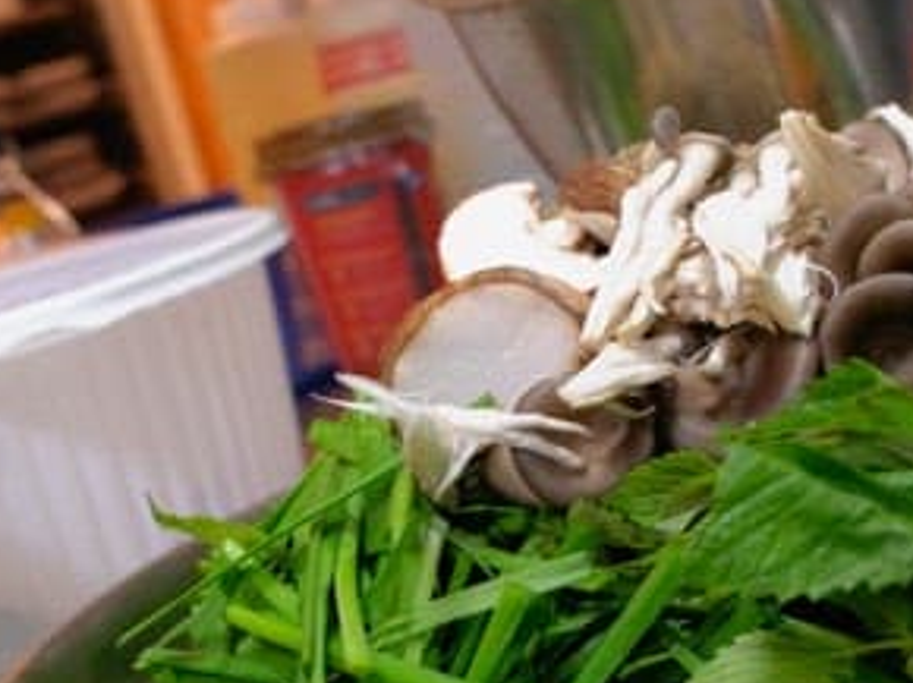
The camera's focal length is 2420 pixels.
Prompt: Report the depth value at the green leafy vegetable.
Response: 44.0 centimeters.

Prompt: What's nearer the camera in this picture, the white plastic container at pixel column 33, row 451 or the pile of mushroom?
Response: The pile of mushroom.

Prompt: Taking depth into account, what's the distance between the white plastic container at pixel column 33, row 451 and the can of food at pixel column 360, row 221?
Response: 28.3 centimeters.

